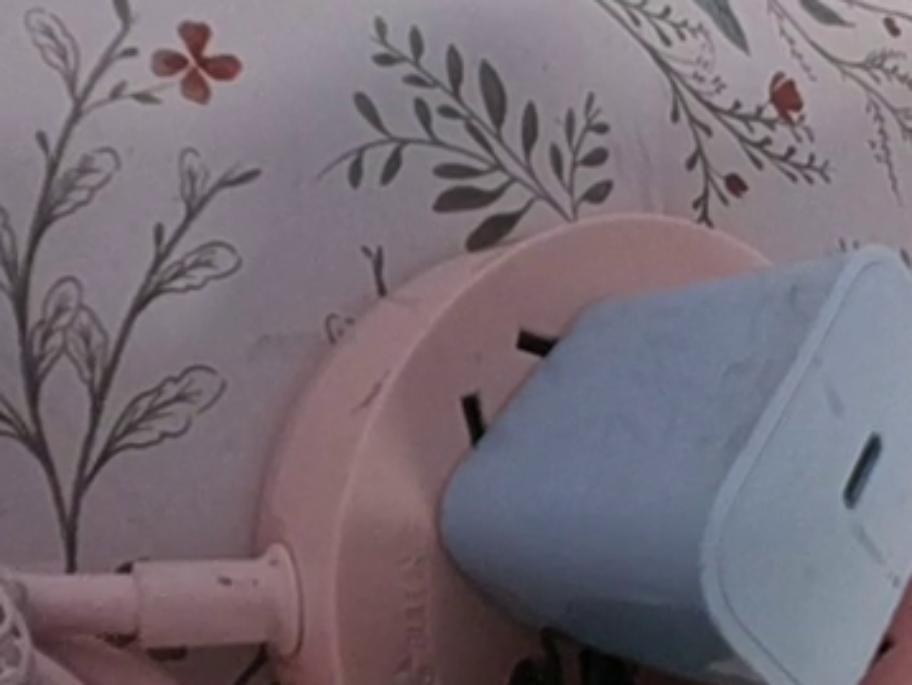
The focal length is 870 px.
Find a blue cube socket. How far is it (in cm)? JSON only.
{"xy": [709, 487], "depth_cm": 6.6}
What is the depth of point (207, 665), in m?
0.100
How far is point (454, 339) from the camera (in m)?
0.098
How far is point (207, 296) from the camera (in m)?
0.110
